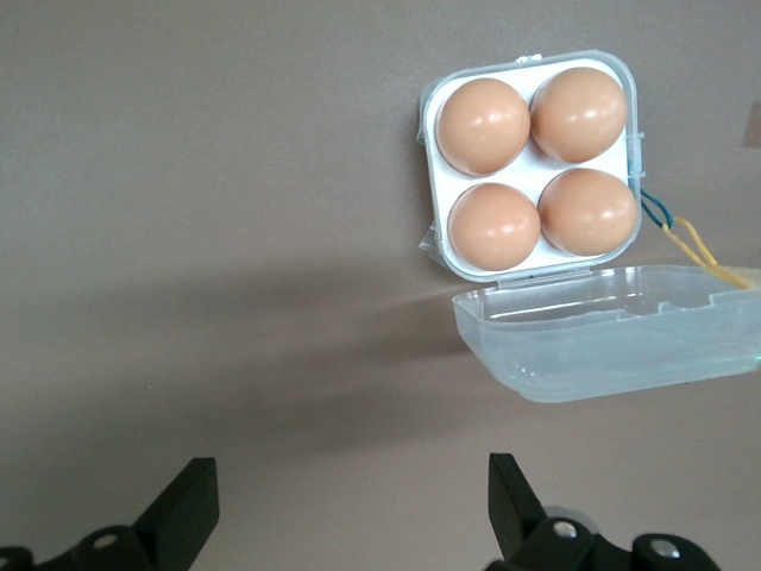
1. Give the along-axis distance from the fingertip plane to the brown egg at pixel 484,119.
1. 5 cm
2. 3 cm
1.
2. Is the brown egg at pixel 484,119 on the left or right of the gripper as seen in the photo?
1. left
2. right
2.
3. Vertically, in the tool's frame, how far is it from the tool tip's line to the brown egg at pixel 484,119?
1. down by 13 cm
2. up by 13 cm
2.
